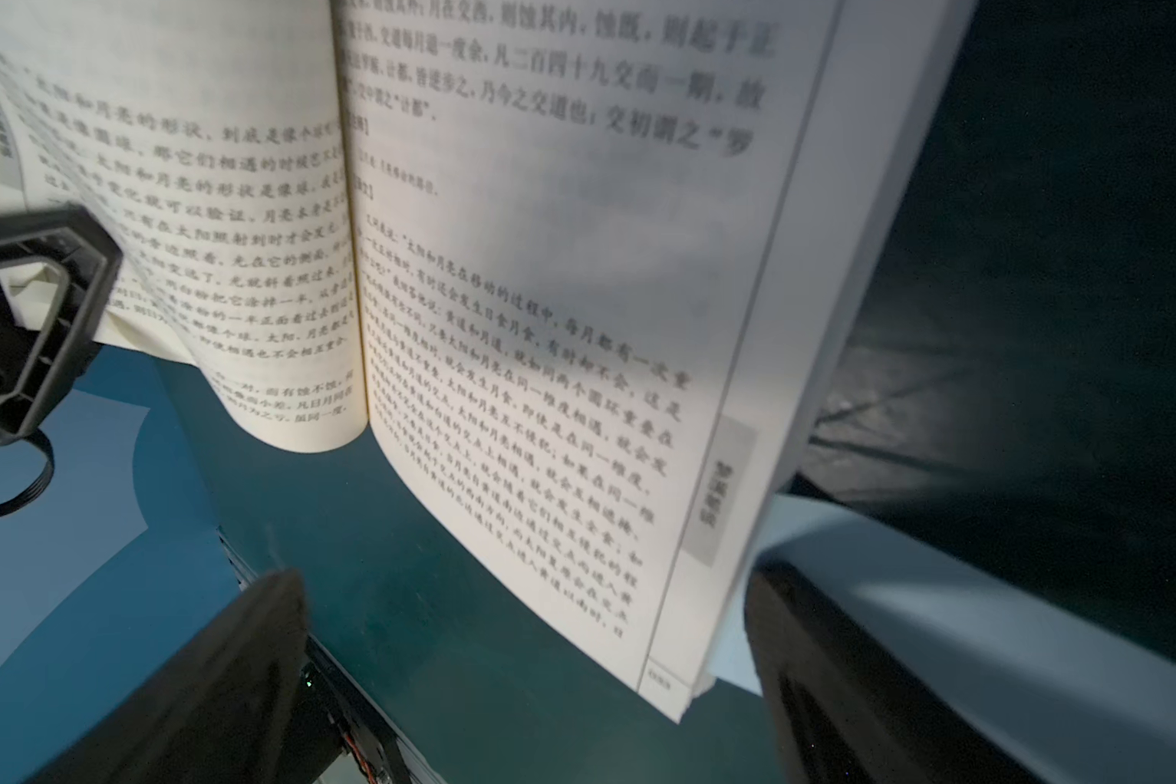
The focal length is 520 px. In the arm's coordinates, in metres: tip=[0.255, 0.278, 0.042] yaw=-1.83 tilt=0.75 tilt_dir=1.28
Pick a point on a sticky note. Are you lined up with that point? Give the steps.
Sticky note: pixel (729, 663)
Spot straight below the gripper: (618, 535)
Gap right in the picture ≈ 0.026 m
Gap up in the picture ≈ -0.020 m
Picture right, in the arm's axes = (cos(yaw), sin(yaw)) = (cos(-1.83), sin(-1.83)) = (-0.256, -0.967)
Picture up, in the arm's axes = (-sin(yaw), cos(yaw)) = (0.967, -0.256)
Move = gap right · picture right + gap up · picture up = 0.026 · (-0.256, -0.967) + (-0.020) · (0.967, -0.256) = (-0.026, -0.020) m
New position = tip + move = (0.255, 0.278) + (-0.026, -0.020) = (0.229, 0.258) m
Distance to move = √((-0.026)² + (-0.020)²) = 0.033 m
Lined up (within 0.02 m)? 0.033 ≥ 0.02, so no
